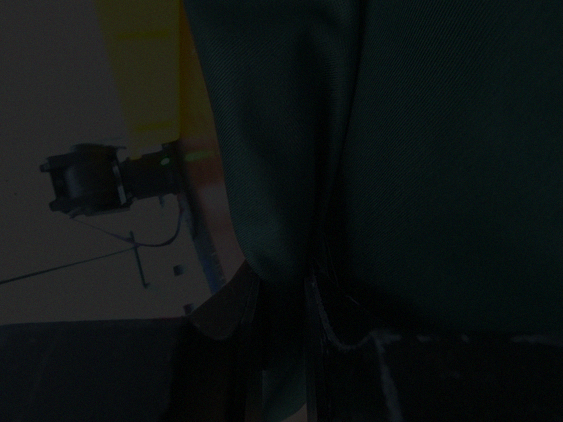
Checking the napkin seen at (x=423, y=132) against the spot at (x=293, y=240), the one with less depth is the napkin seen at (x=423, y=132).
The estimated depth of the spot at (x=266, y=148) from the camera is 104 mm.
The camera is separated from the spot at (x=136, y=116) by 350 mm.
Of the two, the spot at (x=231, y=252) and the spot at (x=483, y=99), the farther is the spot at (x=231, y=252).
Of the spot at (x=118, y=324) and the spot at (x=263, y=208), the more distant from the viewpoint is the spot at (x=263, y=208).
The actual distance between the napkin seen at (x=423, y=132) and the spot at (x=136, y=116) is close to 335 mm.
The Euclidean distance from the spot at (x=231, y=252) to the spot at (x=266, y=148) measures 221 mm.
